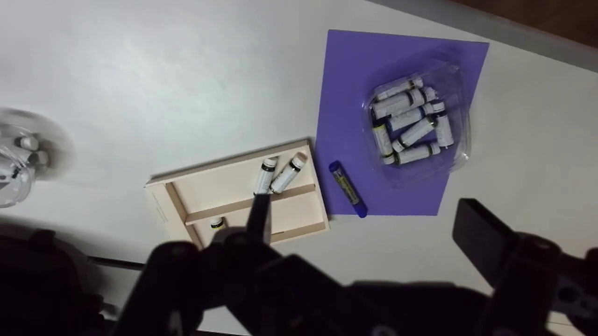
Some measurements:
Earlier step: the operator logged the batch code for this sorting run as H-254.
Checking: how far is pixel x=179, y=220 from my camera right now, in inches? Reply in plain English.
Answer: The estimated depth of pixel x=179, y=220 from the camera is 23.9 inches.
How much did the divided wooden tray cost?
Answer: The photo gives no way to tell what the tray cost.
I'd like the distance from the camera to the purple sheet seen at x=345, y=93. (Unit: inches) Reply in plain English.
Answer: The image puts the purple sheet seen at x=345, y=93 at a depth of 21.8 inches.
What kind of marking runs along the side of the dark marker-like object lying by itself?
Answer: A yellowish label with dark print
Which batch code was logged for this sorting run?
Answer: H-254
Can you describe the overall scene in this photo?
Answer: A pale work surface is seen from above, with a clear plastic container of small capped tubes or vials resting on a purple sheet. Nearby are a dark marker-like object and a light wooden tray with dividers holding a few more of the small tubes. Dark gripper parts fill the bottom edge, and another clear container is partly visible at the left.
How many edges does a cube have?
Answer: A cube has twelve edges.
